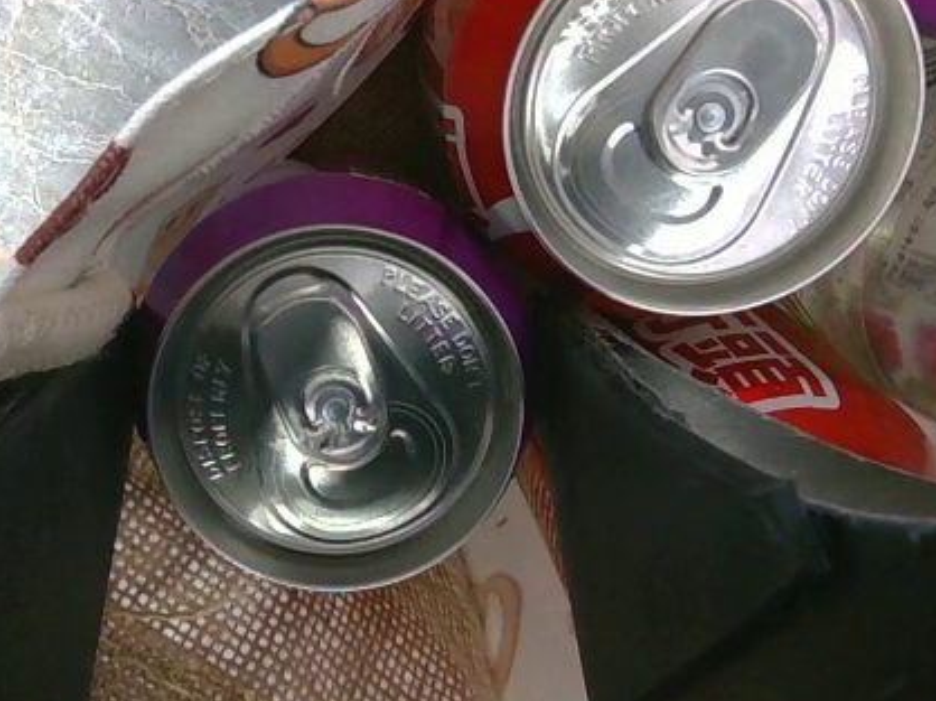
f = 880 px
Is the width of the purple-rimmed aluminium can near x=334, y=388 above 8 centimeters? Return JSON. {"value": false}
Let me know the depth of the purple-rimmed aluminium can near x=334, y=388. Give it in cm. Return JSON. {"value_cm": 12.4}
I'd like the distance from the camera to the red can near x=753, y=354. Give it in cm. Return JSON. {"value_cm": 13.0}
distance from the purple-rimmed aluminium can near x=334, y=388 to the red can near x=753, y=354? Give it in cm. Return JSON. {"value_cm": 6.3}
